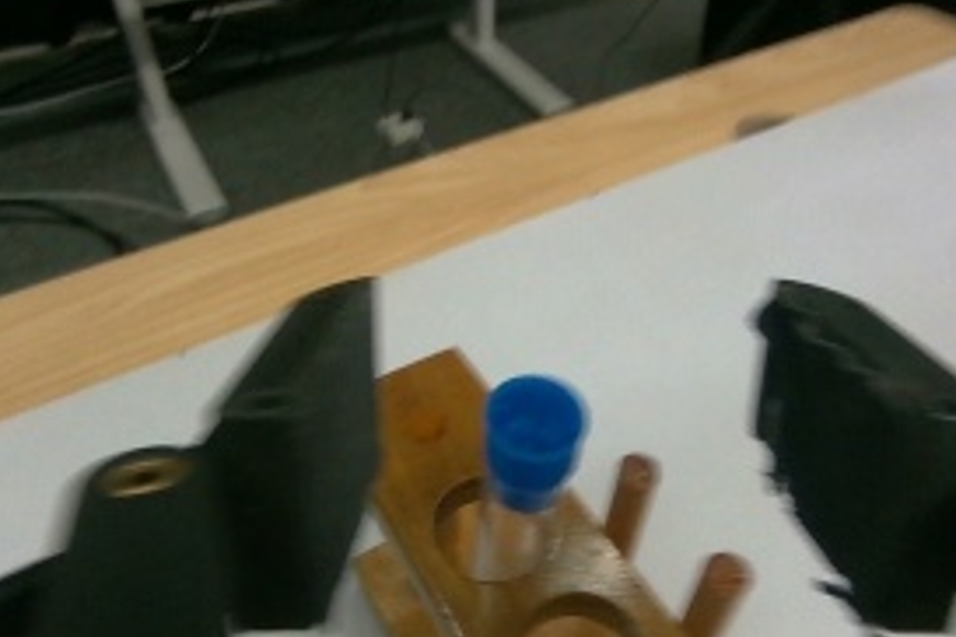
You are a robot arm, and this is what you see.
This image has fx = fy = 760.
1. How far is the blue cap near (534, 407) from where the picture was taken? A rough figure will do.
12 centimeters
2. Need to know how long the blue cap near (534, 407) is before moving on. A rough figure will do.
2 centimeters
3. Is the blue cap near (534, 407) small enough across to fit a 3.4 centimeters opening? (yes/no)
yes
